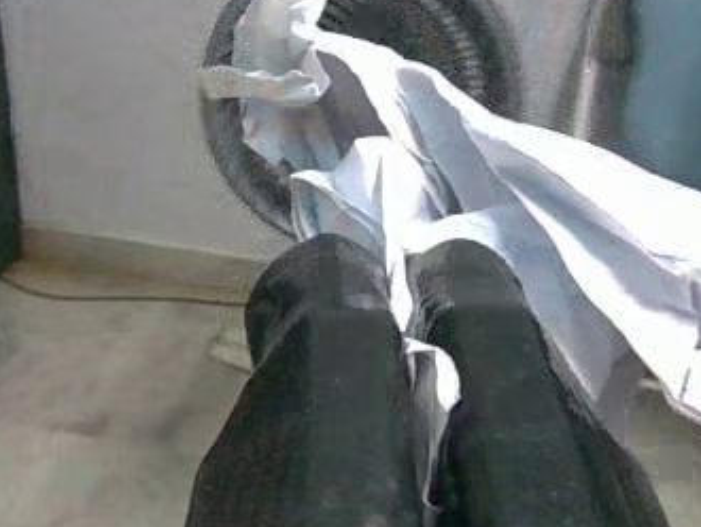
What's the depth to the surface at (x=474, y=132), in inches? ~4.5 inches.
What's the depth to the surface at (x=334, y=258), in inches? ~3.4 inches.
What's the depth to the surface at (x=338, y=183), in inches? ~4.5 inches.
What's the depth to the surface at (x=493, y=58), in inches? ~27.3 inches.
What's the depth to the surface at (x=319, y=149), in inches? ~5.0 inches.
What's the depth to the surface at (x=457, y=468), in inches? ~2.5 inches.
